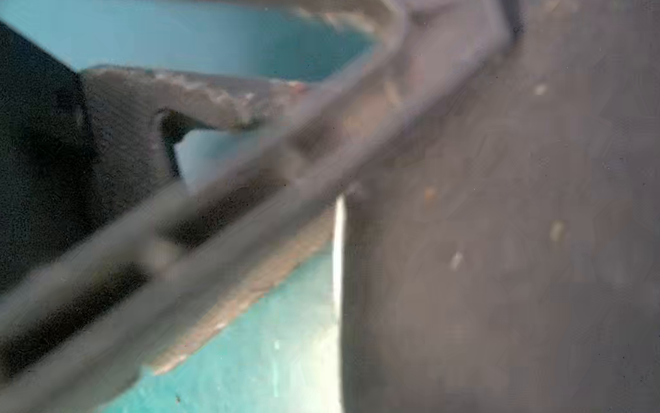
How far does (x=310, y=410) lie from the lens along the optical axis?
0.391 feet

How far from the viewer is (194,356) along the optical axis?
0.141m

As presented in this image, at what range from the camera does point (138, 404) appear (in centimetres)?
15.4

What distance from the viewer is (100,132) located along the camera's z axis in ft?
0.321

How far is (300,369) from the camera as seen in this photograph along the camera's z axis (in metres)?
0.121
